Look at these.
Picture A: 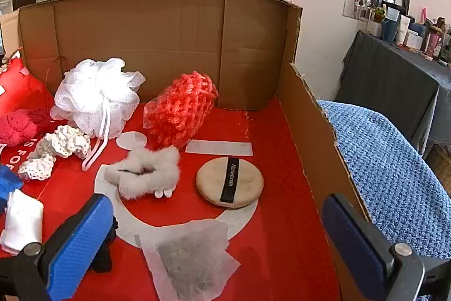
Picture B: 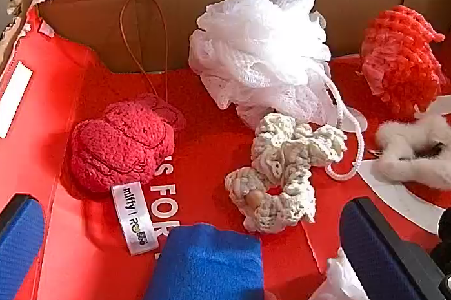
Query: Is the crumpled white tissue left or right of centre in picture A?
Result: Left
